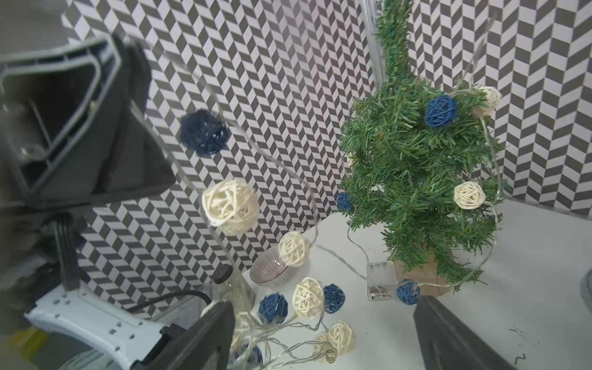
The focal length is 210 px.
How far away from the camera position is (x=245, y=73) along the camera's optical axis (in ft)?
1.767

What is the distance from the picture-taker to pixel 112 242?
20.06 inches

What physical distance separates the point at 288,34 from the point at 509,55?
0.493m

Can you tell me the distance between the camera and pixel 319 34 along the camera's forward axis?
590mm

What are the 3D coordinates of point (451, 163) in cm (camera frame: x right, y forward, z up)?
(18.3, 24.7, 2.7)

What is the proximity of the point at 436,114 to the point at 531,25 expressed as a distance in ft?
1.217

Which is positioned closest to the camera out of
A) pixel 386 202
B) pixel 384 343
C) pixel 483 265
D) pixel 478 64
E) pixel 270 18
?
pixel 386 202

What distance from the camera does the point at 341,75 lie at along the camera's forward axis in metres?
0.648

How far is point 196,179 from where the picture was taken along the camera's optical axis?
0.554 metres

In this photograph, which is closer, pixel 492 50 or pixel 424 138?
pixel 424 138

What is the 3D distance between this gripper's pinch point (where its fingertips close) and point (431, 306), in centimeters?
5.3

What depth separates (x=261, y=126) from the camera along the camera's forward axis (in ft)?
1.933

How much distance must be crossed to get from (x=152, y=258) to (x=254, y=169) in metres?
0.353

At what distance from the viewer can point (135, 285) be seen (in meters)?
0.556

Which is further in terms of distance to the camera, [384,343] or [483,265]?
[483,265]

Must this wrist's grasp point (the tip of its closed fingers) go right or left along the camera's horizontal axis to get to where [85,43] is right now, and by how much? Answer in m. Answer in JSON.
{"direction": "left", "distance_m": 0.089}

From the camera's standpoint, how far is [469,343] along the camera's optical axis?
6.0 centimetres

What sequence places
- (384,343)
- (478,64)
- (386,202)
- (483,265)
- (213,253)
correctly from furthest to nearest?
1. (213,253)
2. (478,64)
3. (483,265)
4. (384,343)
5. (386,202)

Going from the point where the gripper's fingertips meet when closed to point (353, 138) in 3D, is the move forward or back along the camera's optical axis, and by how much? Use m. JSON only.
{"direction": "forward", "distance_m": 0.213}

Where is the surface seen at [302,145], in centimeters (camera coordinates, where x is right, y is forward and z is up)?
(1.4, 65.6, 12.5)

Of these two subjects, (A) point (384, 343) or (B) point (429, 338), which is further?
(A) point (384, 343)

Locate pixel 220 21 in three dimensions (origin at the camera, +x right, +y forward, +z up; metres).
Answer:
(-0.186, 0.490, 0.366)

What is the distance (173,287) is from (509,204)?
2.936 ft

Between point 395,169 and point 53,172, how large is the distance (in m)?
0.297

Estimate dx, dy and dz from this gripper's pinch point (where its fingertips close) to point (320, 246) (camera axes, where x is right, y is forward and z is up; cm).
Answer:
(5.9, 46.7, -9.7)

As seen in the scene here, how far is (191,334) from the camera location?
0.067 meters

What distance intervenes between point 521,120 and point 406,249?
428 millimetres
